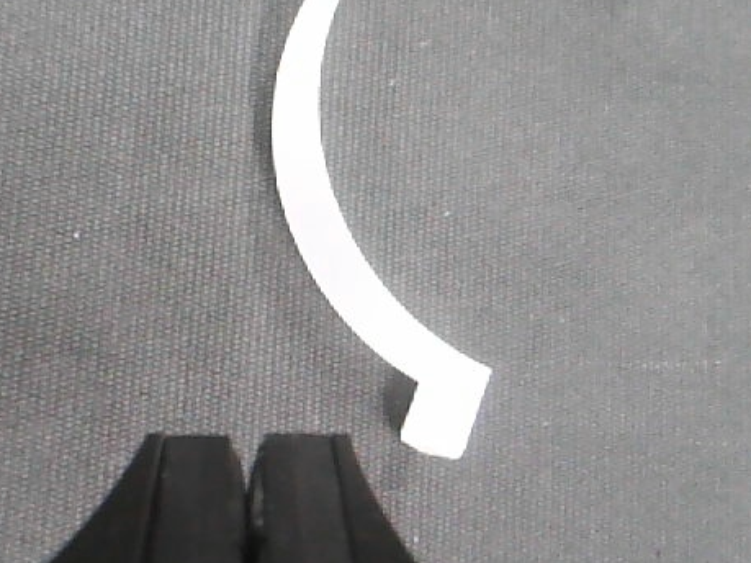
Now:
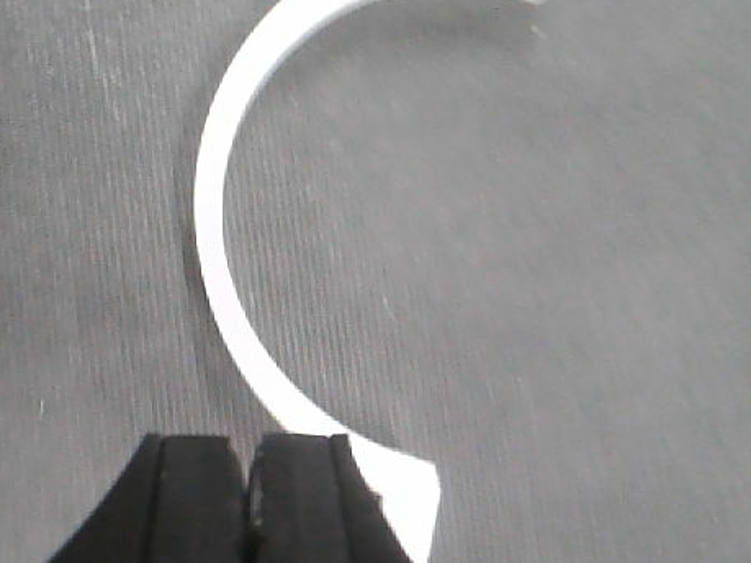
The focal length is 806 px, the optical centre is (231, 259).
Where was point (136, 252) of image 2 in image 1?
[210, 99]
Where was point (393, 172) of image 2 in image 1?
[475, 83]
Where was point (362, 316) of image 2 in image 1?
[421, 216]
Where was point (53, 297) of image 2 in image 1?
[115, 123]
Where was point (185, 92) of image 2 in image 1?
out of view
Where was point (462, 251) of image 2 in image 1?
[526, 175]
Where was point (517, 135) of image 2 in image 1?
[595, 76]
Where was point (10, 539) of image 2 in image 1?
[19, 366]
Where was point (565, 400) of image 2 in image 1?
[597, 342]
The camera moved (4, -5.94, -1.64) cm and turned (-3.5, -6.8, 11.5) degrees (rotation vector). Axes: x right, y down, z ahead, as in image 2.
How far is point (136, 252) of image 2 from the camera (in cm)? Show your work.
Match in image 1: (210, 99)
Lens distortion: small
With the camera's turn undone = (210, 99) rotated by (3.5, 6.8, -11.5) degrees = (269, 45)
Disparity in y = 45 - 252 = -207 px
Pixels from centre = 45 - 259 = -214 px
Depth = (focal length · move down - pixels from centre · move ahead) / disparity = (806 · (-5.94) - (-214) · (-1.64)) / (-207) = (-4787.64 - 350.96) / (-207) = -5138.6 / (-207) = 24.8 cm
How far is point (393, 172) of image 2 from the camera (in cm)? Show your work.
Match in image 1: (475, 83)
Lens distortion: small
With the camera's turn undone = (475, 83) rotated by (3.5, 6.8, -11.5) degrees = (540, -36)
Disparity in y = -36 - 172 = -208 px
Pixels from centre = -36 - 259 = -295 px
Depth = (focal length · move down - pixels from centre · move ahead) / disparity = (806 · (-5.94) - (-295) · (-1.64)) / (-208) = (-4787.64 - 483.8) / (-208) = -5271.44 / (-208) = 25.3 cm
